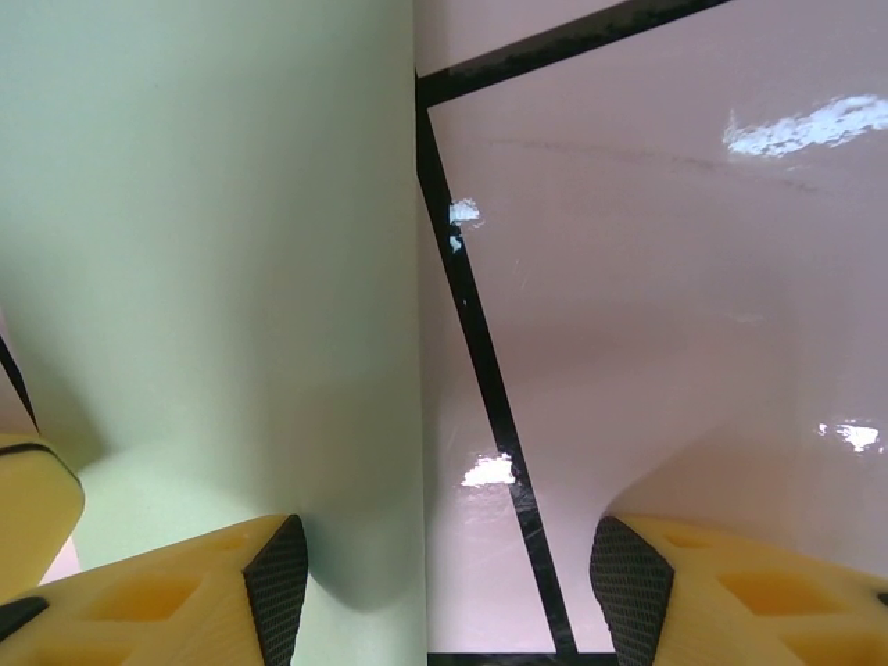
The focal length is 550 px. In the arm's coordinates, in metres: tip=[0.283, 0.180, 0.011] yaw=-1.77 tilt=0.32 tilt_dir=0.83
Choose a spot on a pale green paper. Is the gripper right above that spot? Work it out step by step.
Pale green paper: pixel (208, 214)
Spot straight below the gripper: (461, 526)
Error right in the picture ~ -0.040 m
Error up in the picture ~ 0.054 m
Picture right, in the arm's axes = (cos(yaw), sin(yaw)) = (cos(-1.77), sin(-1.77)) = (-0.198, -0.980)
Picture up, in the arm's axes = (-sin(yaw), cos(yaw)) = (0.980, -0.198)
Move = error right * picture right + error up * picture up = -0.040 * (-0.198, -0.980) + 0.054 * (0.980, -0.198) = (0.061, 0.029) m
Target = tip + move = (0.283, 0.180) + (0.061, 0.029) = (0.344, 0.209) m
Length of the move = sqrt(0.061**2 + 0.029**2) = 0.068 m
Lined up (within 0.02 m)? 0.068 >= 0.02, so no
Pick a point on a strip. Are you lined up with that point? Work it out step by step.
Strip: pixel (537, 52)
Spot straight below the gripper: (461, 526)
Error right in the picture ~ 0.013 m
Error up in the picture ~ 0.074 m
Picture right, in the arm's axes = (cos(yaw), sin(yaw)) = (cos(-1.77), sin(-1.77)) = (-0.198, -0.980)
Picture up, in the arm's axes = (-sin(yaw), cos(yaw)) = (0.980, -0.198)
Move = error right * picture right + error up * picture up = 0.013 * (-0.198, -0.980) + 0.074 * (0.980, -0.198) = (0.070, -0.027) m
Target = tip + move = (0.283, 0.180) + (0.070, -0.027) = (0.353, 0.153) m
Length of the move = sqrt(0.070**2 + (-0.027)**2) = 0.075 m
Lined up (within 0.02 m)? 0.075 >= 0.02, so no
